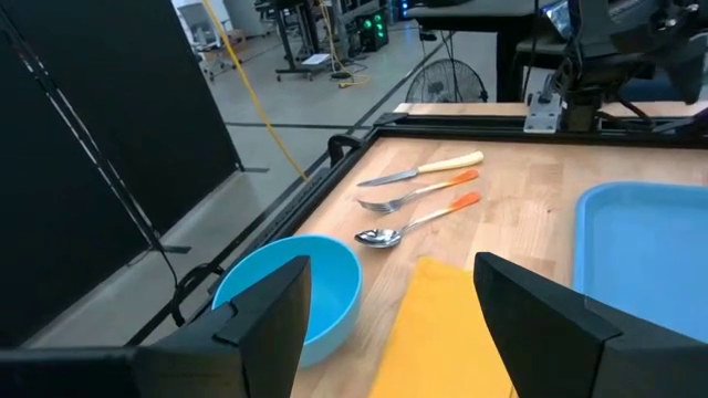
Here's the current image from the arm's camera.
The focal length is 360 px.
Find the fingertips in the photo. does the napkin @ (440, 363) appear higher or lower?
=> lower
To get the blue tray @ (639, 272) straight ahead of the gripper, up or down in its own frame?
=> down
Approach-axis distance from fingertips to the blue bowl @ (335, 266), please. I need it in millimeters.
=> around 251 millimeters
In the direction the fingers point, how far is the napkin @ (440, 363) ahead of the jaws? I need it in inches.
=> around 6.2 inches
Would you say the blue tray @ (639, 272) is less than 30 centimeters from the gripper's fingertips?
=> no
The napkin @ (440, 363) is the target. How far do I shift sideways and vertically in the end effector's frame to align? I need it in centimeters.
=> right: 6.6 centimeters, down: 19.3 centimeters
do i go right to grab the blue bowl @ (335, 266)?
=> no
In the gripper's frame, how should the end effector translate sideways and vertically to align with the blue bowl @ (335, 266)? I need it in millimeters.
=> left: 34 millimeters, down: 147 millimeters
